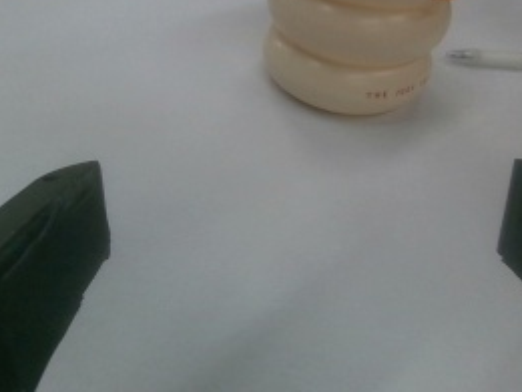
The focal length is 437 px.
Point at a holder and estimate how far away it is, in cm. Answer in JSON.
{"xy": [356, 8], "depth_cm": 21.0}
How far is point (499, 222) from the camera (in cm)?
20.3
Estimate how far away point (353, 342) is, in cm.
15.7
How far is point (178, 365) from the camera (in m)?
0.147
